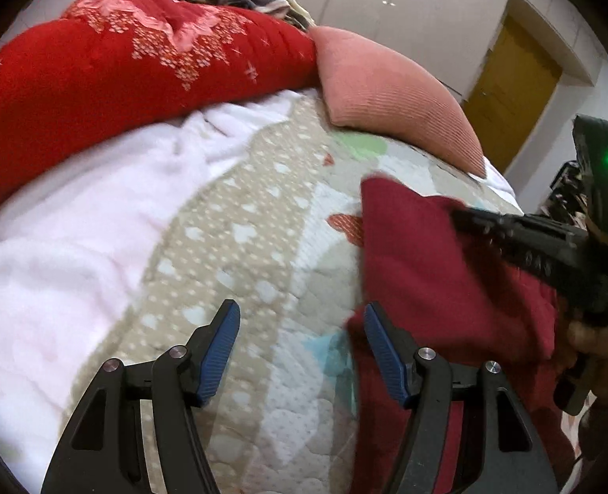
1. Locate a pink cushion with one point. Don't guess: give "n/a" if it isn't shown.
387,100
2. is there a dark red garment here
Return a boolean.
true
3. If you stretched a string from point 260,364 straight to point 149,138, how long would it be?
0.248 m
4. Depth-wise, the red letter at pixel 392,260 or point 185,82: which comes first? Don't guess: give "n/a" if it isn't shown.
n/a
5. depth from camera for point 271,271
0.159 m
